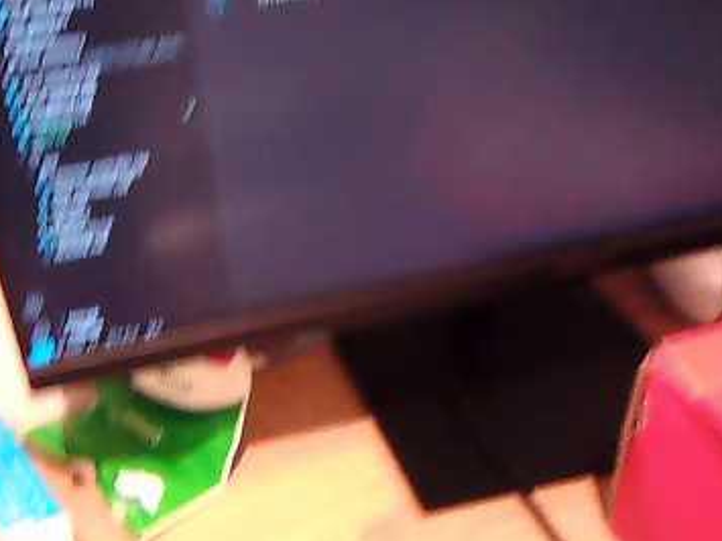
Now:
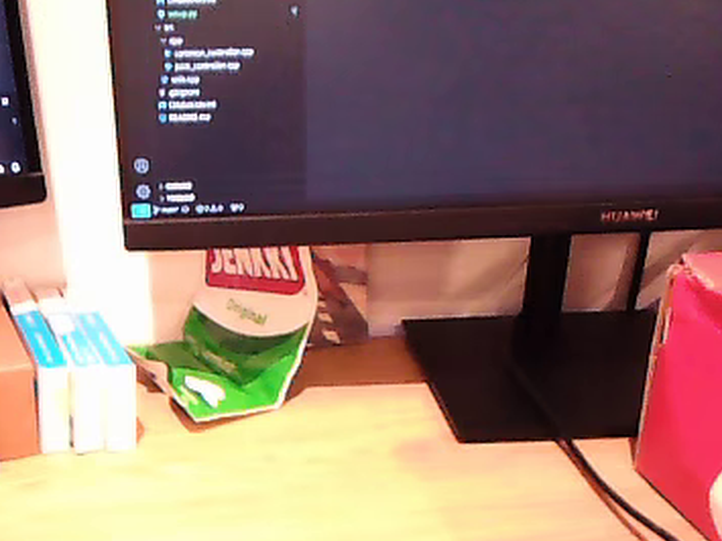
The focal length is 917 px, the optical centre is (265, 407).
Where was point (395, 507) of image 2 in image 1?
out of view
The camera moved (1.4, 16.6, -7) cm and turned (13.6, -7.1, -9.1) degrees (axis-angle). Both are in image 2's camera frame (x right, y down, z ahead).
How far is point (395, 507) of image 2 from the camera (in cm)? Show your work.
In image 1: out of view, so can't triangulate
Depth ≈ 40.6 cm
